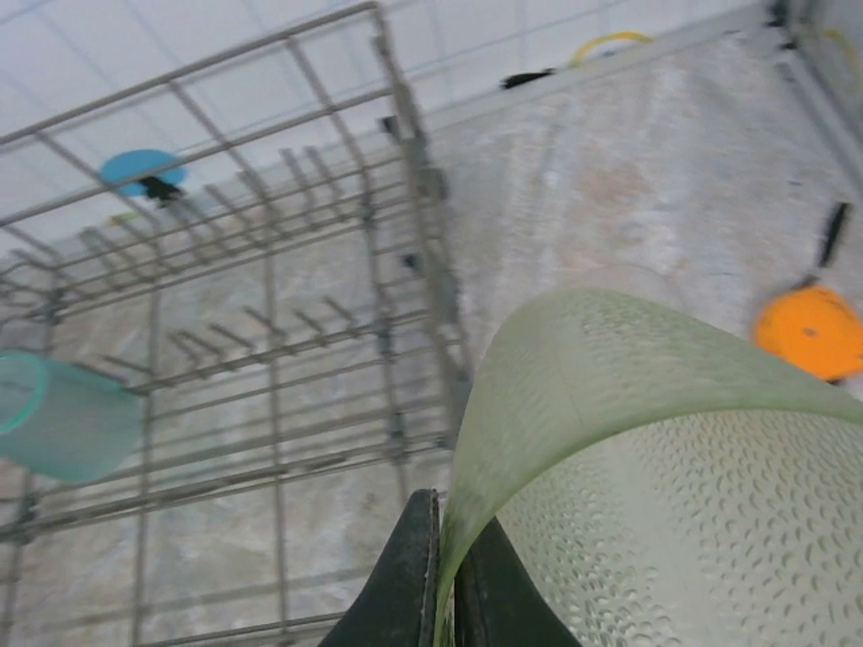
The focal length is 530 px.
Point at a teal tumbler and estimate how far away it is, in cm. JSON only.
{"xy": [61, 411], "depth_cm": 32.4}
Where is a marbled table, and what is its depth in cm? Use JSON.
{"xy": [607, 175], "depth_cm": 42.5}
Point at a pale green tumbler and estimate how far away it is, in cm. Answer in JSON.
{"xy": [647, 485], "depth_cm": 11.9}
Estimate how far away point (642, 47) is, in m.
0.479
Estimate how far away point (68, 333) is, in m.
0.508
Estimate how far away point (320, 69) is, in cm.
46.1
